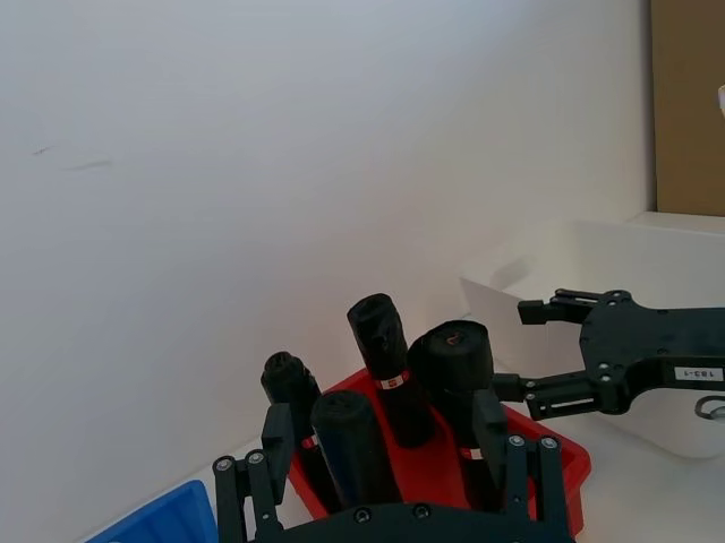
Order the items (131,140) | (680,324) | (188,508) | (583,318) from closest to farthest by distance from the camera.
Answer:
(680,324), (583,318), (188,508), (131,140)

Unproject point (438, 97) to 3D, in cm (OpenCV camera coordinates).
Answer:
(9.7, -21.9, 58.1)

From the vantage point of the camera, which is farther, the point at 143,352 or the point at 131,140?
the point at 143,352

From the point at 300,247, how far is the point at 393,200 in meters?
0.137

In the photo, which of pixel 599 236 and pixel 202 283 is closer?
pixel 202 283

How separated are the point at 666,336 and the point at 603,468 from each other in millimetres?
183

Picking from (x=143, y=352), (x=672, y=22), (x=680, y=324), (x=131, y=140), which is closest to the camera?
(x=680, y=324)

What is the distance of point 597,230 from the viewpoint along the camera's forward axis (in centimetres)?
55.3

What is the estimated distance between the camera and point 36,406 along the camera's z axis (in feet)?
1.381

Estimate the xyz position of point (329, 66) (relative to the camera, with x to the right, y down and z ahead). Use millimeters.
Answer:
(-41, -226, 504)

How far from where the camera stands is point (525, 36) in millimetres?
632

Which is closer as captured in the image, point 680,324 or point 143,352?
point 680,324

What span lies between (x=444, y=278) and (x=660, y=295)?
0.860 ft

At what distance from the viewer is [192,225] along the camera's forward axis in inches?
18.21

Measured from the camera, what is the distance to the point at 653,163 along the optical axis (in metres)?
0.831

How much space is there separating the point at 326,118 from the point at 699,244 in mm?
419

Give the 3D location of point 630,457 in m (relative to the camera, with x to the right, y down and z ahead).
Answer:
(0.225, 0.163, 0.375)

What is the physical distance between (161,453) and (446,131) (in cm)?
52.2

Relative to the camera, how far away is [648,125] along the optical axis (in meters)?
0.805

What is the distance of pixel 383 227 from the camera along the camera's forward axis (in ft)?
1.887

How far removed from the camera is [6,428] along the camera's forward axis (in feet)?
1.352

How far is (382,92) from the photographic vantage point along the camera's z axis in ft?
1.777

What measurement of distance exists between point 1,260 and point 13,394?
0.126 meters
